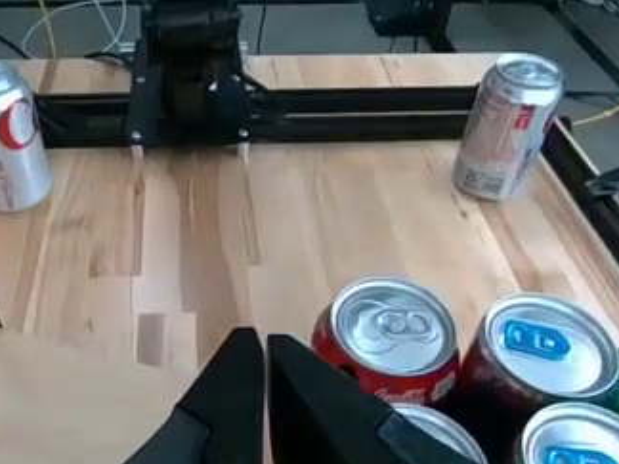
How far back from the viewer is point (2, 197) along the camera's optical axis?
513 millimetres

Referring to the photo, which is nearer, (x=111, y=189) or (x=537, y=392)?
(x=537, y=392)

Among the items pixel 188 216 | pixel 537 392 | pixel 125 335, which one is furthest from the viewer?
pixel 188 216

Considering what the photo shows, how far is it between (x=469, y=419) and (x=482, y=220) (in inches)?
13.71

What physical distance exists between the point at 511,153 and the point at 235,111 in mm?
262

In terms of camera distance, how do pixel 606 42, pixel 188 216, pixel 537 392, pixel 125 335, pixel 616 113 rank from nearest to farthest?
1. pixel 537 392
2. pixel 125 335
3. pixel 188 216
4. pixel 616 113
5. pixel 606 42

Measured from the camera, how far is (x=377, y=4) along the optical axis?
2928mm

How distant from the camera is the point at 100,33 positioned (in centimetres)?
251.8

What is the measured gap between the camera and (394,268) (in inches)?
21.20

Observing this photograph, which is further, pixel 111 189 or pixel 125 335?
pixel 111 189

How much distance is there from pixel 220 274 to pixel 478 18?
2.87m

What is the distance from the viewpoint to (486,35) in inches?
115.57

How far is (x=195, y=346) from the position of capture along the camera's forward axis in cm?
45.4

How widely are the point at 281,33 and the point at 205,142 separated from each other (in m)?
2.29

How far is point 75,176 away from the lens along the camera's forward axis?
580mm

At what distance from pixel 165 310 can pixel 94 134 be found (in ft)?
0.76

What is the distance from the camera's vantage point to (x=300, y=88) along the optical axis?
72.9cm

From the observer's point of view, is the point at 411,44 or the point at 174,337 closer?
the point at 174,337

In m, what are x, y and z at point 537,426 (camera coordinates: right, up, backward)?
(0.081, -0.070, -0.234)

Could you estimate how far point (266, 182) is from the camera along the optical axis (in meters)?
0.60

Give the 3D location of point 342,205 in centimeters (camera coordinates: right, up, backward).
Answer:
(2.9, 2.5, -59.2)

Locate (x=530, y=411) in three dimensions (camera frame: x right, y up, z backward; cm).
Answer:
(8.3, -6.9, -25.0)

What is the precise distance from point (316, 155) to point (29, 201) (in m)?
0.29
